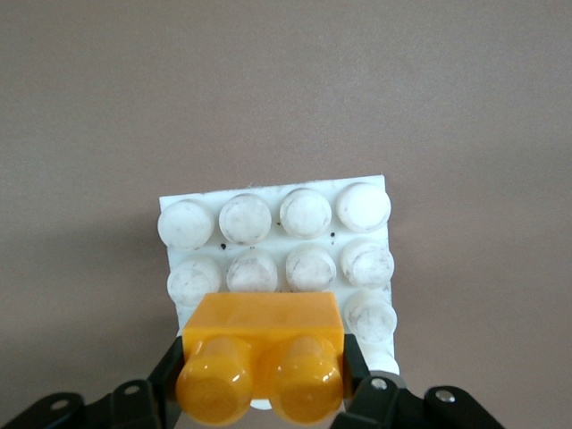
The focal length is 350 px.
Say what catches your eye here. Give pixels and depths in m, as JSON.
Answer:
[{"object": "yellow block", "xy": [263, 359], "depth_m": 0.133}]

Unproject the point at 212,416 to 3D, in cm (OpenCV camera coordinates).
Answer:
(-2.7, 6.9, 11.9)

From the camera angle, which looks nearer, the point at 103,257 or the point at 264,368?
the point at 264,368

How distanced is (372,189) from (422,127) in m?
0.054

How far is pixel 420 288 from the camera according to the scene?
0.213 meters

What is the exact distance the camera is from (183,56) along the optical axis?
188 mm

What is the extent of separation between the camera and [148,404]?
10.3 centimetres

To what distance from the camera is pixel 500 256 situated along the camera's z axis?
0.691 ft

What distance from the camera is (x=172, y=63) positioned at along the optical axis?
0.617ft

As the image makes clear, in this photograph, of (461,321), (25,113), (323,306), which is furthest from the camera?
(461,321)

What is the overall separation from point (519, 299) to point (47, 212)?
0.946 feet

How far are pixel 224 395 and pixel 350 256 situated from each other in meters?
0.097

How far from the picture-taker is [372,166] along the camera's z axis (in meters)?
0.201

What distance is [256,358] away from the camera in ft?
0.436

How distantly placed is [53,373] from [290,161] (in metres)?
0.193

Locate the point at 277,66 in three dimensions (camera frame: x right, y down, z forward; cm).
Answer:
(-0.6, -8.4, 19.1)

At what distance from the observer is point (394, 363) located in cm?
19.7

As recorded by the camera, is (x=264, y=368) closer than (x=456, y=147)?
Yes
